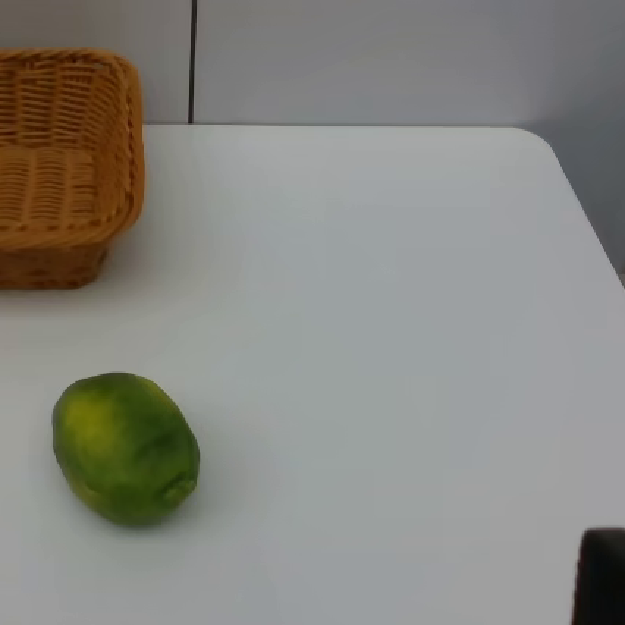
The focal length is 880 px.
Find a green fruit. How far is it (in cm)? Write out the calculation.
Pixel: (125, 446)
Edge pixels: (86, 378), (163, 517)
Size in pixels = √((163 - 86)² + (517 - 378)²) = 159 px
Actual size ≈ 7.7 cm
Depth = focal length · actual size / size in pixels = 880 · 7.7 / 159 = 42.6 cm
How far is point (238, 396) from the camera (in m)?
0.489
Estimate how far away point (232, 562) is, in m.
0.415
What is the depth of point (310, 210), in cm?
61.6
